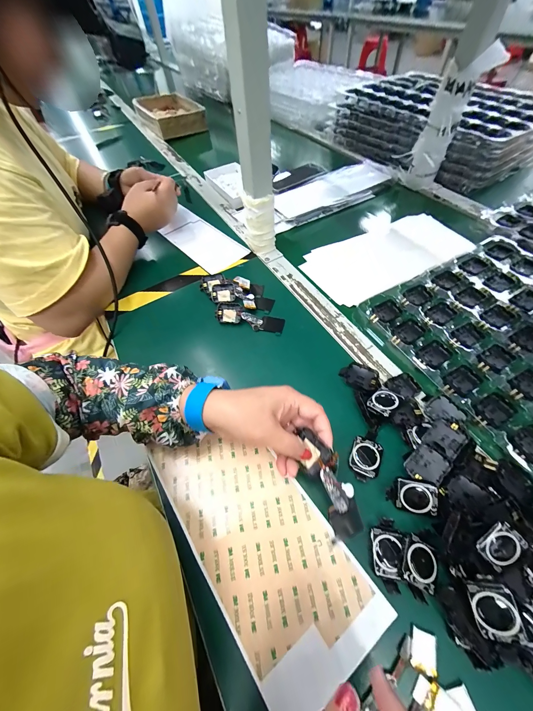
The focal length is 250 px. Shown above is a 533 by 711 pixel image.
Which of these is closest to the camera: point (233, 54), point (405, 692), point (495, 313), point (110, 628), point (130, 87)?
point (110, 628)

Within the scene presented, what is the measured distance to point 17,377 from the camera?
0.224 metres

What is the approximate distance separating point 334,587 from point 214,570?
115 mm

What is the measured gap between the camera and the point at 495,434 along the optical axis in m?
0.292

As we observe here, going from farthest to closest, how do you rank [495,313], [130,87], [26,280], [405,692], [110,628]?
[130,87] > [495,313] > [26,280] > [405,692] > [110,628]

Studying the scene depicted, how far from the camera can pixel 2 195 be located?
322 millimetres

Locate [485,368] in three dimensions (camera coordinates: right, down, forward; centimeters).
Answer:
(29.0, 1.7, 33.5)

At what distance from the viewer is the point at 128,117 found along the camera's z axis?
1.074m

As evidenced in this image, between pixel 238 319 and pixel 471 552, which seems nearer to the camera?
pixel 471 552

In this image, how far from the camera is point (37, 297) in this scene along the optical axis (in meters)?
0.356

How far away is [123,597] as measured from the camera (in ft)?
0.519

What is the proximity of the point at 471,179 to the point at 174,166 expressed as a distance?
0.806 m

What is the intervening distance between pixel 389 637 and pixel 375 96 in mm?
1043

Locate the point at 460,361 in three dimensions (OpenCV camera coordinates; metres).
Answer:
(0.261, 0.009, 0.341)

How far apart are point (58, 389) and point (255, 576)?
0.862ft

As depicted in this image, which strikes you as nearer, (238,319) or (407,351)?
(407,351)

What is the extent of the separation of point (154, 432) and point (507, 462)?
0.369 metres

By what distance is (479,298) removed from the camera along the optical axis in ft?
1.308

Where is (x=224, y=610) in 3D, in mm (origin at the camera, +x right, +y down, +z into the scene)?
(-38, 235, 234)

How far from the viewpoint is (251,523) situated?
0.266m

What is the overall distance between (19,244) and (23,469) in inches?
12.75

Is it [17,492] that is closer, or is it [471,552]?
[17,492]

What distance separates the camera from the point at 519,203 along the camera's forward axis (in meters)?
0.510
